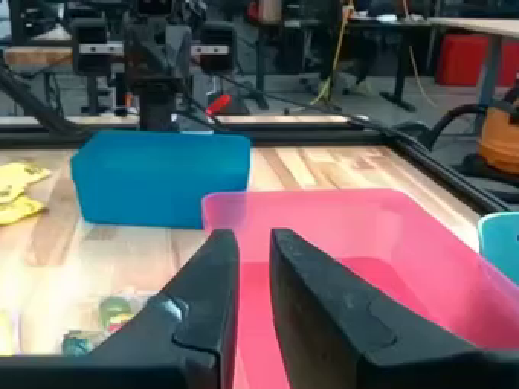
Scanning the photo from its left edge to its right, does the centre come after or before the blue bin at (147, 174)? After.
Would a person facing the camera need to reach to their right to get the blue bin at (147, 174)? Yes.
